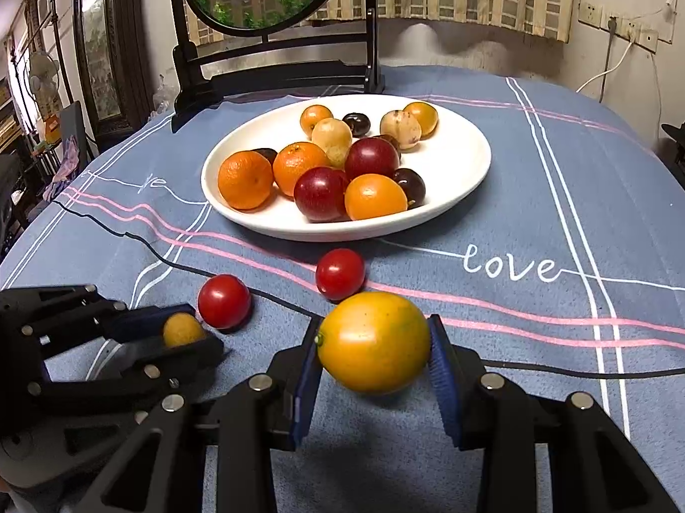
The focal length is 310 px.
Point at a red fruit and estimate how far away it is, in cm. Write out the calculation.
Location: (341, 268)
Edges: (316, 285), (363, 261)
Apparent size = √((363 - 316)² + (285 - 261)²) = 53 px
Actual size ≈ 3.0 cm
Depth = focal length × actual size / apparent size = 310 × 3.0 / 53 = 17.5 cm
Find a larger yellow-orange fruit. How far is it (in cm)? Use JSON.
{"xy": [372, 342], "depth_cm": 9.4}
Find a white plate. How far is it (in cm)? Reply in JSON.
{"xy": [452, 162], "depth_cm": 26.5}
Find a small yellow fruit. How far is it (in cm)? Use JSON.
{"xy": [180, 331], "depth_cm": 13.3}
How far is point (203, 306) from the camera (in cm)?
15.3
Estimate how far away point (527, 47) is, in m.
0.775
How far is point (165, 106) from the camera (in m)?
1.112
